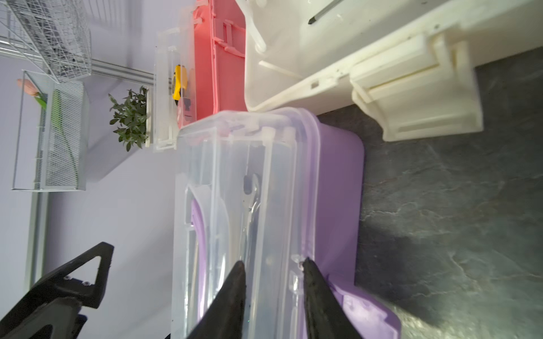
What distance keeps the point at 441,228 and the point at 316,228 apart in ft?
0.272

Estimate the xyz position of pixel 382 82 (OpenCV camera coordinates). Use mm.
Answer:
(57, -40, 99)

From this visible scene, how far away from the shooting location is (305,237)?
0.114 meters

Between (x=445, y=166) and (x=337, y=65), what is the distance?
9.3 centimetres

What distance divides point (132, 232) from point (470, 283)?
0.799 meters

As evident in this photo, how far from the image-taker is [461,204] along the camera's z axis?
11.5 centimetres

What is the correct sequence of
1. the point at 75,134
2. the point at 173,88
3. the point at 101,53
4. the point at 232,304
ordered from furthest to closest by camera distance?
the point at 101,53
the point at 75,134
the point at 173,88
the point at 232,304

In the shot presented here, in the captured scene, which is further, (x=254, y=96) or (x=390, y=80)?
(x=254, y=96)

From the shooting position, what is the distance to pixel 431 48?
0.075 metres

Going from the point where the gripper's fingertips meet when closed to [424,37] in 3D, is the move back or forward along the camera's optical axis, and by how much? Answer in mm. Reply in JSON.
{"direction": "back", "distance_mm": 24}

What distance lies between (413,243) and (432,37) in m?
0.122

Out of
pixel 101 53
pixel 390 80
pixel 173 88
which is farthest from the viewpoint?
pixel 101 53

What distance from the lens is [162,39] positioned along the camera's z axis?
1.377 ft

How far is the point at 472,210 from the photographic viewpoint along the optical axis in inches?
4.39

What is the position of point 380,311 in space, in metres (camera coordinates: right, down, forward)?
(0.058, 0.073, 0.102)

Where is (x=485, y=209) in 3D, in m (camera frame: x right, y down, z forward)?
(0.121, 0.023, 0.107)

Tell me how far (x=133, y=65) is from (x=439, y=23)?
844 mm

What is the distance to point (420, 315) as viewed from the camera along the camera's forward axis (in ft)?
0.431

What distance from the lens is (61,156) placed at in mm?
492

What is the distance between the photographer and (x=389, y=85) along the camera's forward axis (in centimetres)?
9.9

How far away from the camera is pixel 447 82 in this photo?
8.9 centimetres

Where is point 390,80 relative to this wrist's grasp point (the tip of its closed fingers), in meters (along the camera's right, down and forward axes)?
(0.059, -0.091, 0.000)

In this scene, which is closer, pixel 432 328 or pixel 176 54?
pixel 432 328

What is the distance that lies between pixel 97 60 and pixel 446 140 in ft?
2.886

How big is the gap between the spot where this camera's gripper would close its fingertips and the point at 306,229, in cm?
3.2

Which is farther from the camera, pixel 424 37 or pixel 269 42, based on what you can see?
pixel 269 42

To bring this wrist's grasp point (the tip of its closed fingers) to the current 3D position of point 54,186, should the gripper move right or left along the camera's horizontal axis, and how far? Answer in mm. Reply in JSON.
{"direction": "left", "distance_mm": 524}
